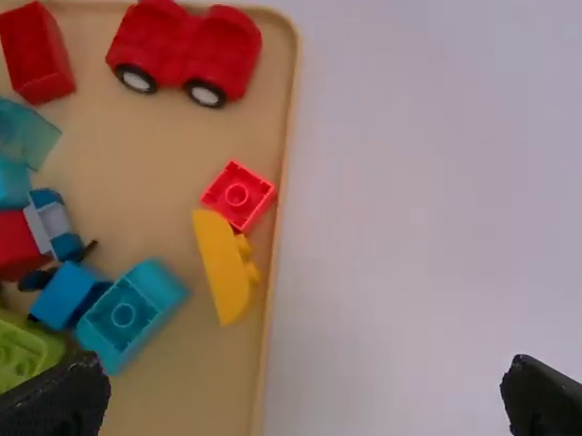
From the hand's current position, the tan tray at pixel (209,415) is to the left.
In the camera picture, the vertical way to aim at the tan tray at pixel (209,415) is down.
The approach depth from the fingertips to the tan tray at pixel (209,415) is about 8.9 cm.
